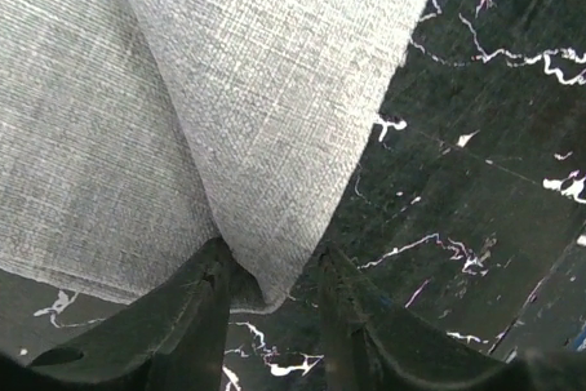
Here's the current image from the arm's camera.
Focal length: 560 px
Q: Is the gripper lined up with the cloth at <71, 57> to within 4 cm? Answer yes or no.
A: no
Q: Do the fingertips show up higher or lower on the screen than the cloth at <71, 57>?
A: lower
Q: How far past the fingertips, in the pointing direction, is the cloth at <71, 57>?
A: 13 mm
